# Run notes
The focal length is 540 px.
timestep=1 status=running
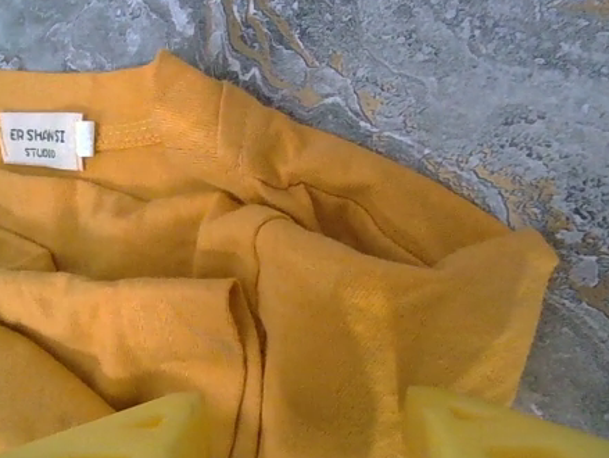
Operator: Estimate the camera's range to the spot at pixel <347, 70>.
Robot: 4.7 in.
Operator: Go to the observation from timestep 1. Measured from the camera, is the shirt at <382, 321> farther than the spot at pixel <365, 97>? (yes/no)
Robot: No.
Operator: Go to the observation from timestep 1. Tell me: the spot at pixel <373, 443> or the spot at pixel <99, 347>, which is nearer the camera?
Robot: The spot at pixel <373, 443>.
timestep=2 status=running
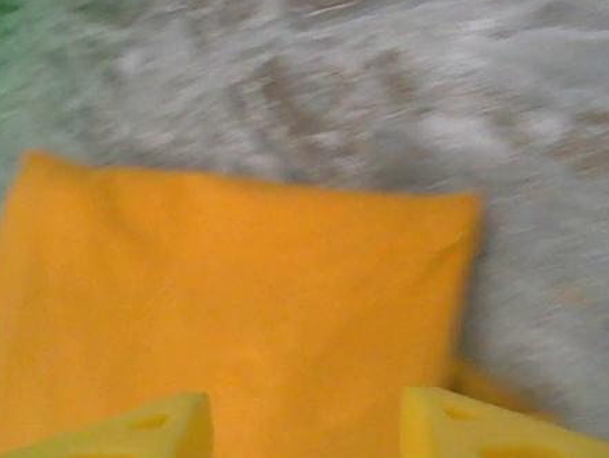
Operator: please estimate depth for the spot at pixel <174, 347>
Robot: 9.1 in.
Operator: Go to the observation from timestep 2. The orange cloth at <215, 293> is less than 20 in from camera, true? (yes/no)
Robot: Yes.
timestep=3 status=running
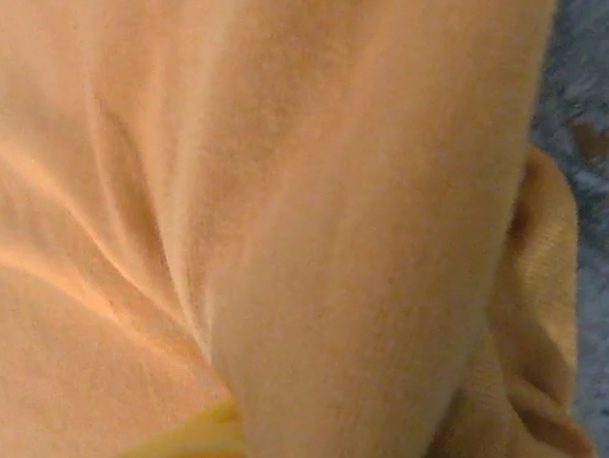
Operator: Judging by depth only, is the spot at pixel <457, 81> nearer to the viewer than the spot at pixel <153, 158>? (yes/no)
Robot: Yes.
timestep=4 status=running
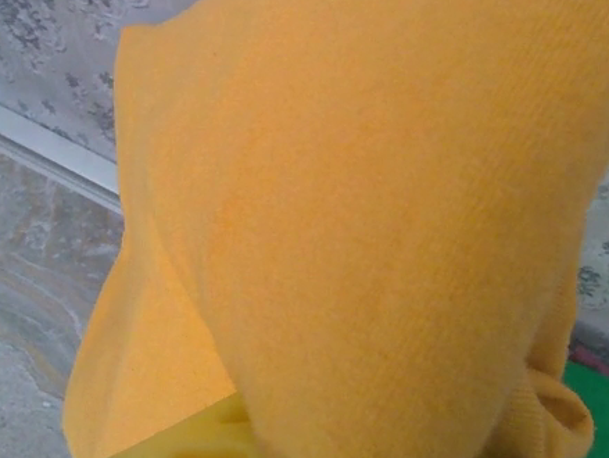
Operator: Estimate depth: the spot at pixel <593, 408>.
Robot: 11.6 in.
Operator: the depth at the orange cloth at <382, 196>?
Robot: 2.5 in.
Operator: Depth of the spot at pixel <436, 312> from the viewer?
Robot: 2.3 in.
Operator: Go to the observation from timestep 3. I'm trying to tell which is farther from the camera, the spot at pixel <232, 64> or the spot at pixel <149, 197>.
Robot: The spot at pixel <149, 197>.
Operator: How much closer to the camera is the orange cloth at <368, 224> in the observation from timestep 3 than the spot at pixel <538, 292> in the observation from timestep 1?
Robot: 1.0 in.
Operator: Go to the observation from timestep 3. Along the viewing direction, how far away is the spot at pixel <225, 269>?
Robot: 3.4 in.
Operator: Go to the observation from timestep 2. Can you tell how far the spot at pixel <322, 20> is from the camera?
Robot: 10.6 in.
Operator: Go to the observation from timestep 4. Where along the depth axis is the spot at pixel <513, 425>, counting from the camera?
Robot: 2.8 in.
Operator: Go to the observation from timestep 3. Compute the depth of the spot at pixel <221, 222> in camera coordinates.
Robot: 3.5 in.
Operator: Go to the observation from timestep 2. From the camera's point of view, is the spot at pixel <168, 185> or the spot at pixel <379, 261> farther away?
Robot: The spot at pixel <168, 185>.
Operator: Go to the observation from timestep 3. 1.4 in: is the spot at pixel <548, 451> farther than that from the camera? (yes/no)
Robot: Yes.
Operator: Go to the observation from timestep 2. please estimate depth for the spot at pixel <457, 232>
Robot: 7.7 in.
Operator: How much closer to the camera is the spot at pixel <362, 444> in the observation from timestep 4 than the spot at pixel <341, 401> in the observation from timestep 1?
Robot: 1.5 in.
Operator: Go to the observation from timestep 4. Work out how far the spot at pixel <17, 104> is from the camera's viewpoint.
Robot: 15.8 in.
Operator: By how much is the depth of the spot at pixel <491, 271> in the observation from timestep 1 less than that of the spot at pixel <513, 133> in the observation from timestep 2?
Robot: 4.7 in.
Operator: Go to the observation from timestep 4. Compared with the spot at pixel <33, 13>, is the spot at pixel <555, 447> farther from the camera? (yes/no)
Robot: No.
